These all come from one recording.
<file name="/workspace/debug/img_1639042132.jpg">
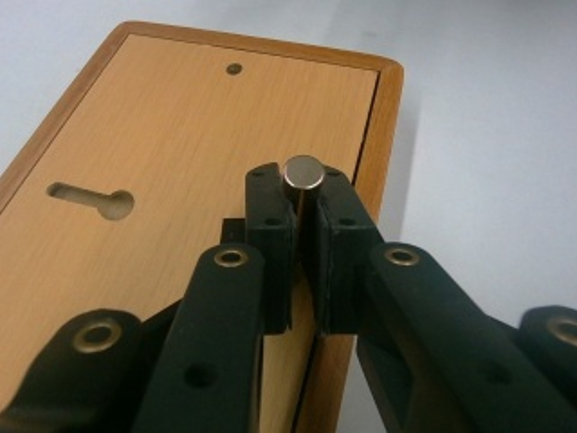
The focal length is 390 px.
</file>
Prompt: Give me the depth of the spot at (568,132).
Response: 0.158 metres.

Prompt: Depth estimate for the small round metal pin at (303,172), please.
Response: 0.093 metres.

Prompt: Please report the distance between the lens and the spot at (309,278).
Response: 0.096 metres.

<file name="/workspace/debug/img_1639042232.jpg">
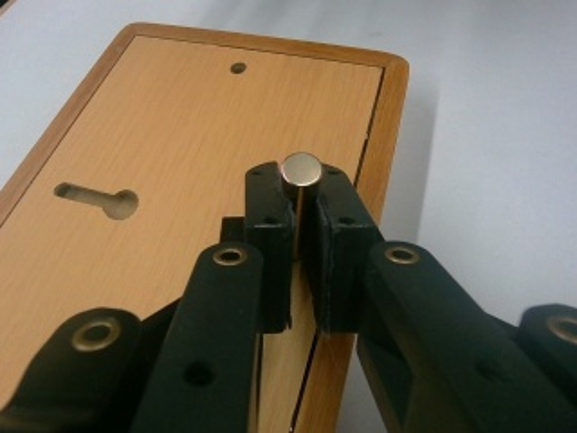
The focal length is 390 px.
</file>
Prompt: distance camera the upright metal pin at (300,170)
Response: 0.093 metres.

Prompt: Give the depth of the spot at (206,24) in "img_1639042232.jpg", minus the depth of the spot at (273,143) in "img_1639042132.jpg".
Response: 0.119 metres.

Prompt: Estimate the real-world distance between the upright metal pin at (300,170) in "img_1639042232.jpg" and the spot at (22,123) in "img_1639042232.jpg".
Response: 0.237 metres.

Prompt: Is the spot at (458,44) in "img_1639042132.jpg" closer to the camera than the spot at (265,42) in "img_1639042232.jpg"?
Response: No.

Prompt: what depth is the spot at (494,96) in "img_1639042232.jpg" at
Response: 0.153 metres.

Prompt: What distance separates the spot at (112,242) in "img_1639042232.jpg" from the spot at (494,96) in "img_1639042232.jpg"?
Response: 0.146 metres.

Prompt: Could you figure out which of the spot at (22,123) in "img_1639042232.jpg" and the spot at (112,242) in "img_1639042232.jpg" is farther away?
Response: The spot at (22,123) in "img_1639042232.jpg".

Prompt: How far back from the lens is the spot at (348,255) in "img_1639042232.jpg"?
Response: 0.081 metres.

